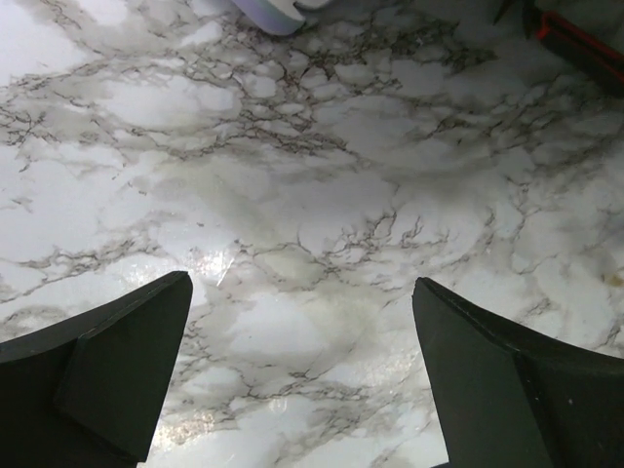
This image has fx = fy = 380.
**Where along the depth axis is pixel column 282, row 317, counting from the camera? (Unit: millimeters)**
322mm

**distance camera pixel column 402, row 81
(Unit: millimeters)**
380mm

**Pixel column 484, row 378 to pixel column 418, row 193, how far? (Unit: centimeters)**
29.3cm

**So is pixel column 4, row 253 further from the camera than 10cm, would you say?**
Yes

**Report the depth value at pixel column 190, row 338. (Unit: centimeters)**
30.6cm

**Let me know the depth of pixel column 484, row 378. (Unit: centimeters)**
8.7cm

